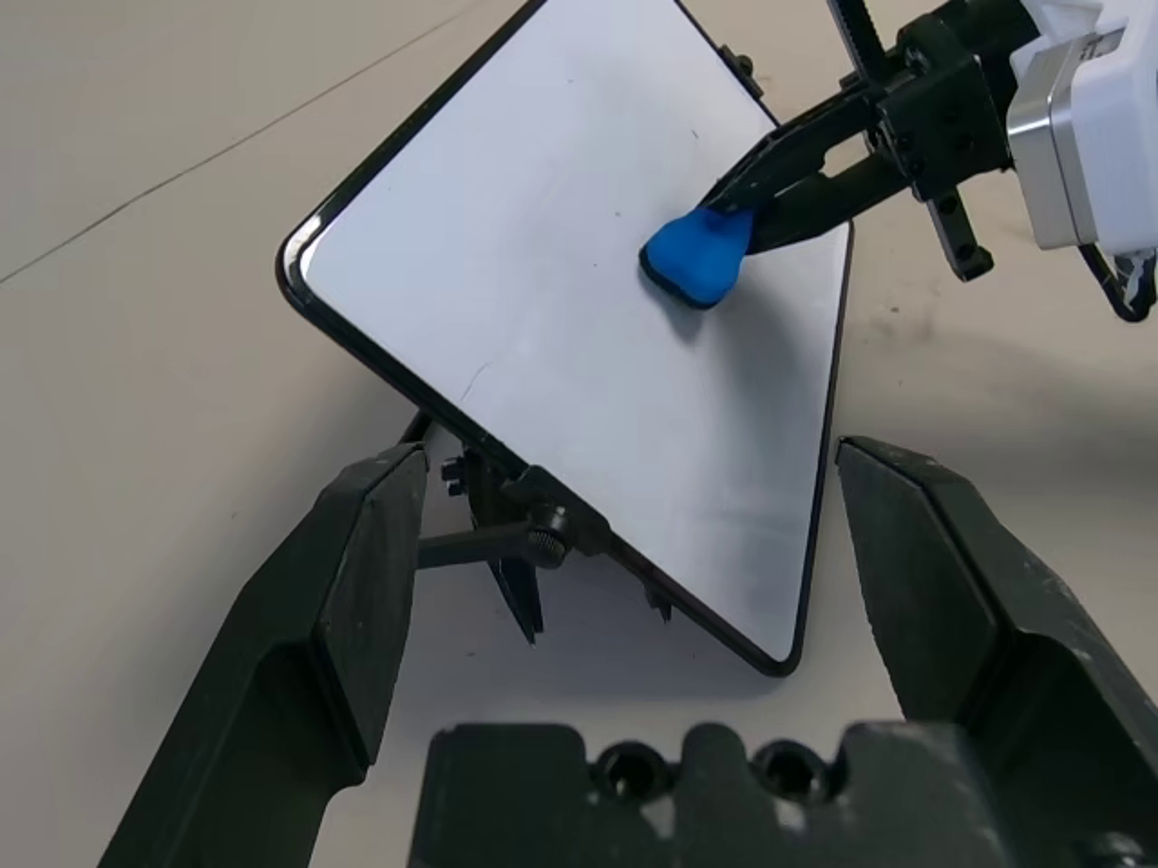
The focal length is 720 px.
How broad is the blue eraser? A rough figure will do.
roughly 3 cm
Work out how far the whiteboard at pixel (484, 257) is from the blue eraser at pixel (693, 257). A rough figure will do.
roughly 9 cm
